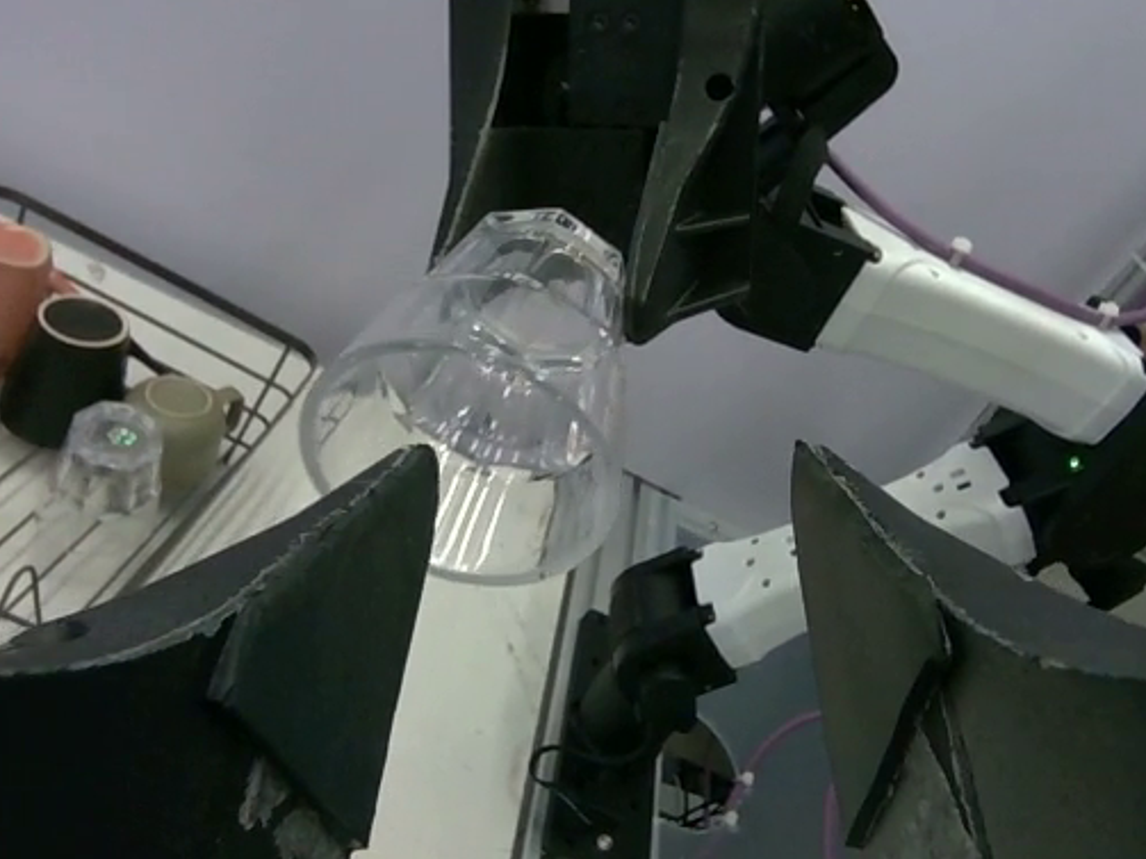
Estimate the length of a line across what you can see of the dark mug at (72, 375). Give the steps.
Physical span ≈ 9.6 cm
Edges: (38, 444), (107, 305)
Apparent span = √((107 − 38)² + (444 − 305)²) = 155 px
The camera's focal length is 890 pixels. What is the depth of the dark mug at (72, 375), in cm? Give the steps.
Depth = focal length × physical span / apparent span = 890 × 9.6 / 155 = 55.1 cm
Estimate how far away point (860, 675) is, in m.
0.108
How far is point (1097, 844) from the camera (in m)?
0.060
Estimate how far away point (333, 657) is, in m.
0.104
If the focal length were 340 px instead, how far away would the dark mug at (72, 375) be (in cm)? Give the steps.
Depth = focal length × physical span / apparent span = 340 × 9.6 / 155 = 21.1 cm
